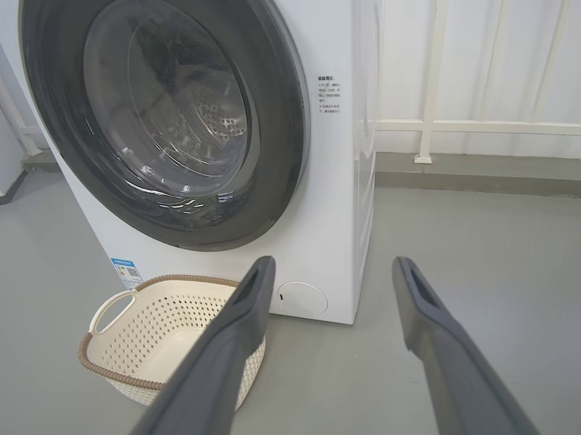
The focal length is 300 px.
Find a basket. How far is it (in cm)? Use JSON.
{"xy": [134, 352], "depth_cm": 55.2}
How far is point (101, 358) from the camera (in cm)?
48.6
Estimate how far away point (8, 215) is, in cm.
117.4
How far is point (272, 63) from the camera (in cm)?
34.0
